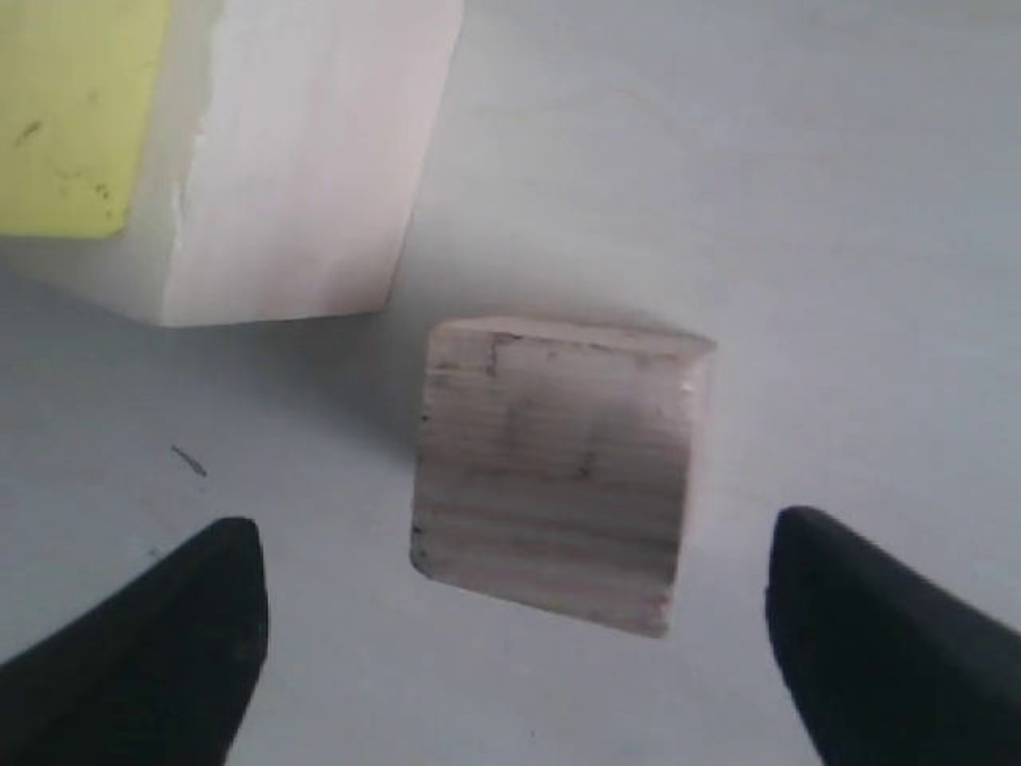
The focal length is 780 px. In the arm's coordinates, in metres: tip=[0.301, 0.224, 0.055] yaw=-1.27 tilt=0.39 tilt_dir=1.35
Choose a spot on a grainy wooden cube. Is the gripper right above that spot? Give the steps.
Grainy wooden cube: pixel (559, 469)
Spot straight below the gripper: (559, 518)
Gap right in the image ≈ 0.000 m
Gap up in the image ≈ 0.009 m
Image right, in the arm's axes = (cos(yaw), sin(yaw)) = (cos(-1.27), sin(-1.27)) = (0.296, -0.955)
Image up, in the arm's axes = (-sin(yaw), cos(yaw)) = (0.955, 0.296)
Move = gap right × image right + gap up × image up = 0.000 × (0.296, -0.955) + 0.009 × (0.955, 0.296) = (0.009, 0.003) m
Target = tip + move = (0.301, 0.224) + (0.009, 0.003) = (0.310, 0.227) m
Distance to move = √(0.009² + 0.003²) = 0.009 m
Lined up (within 0.02 m)? 0.009 < 0.02, so yes
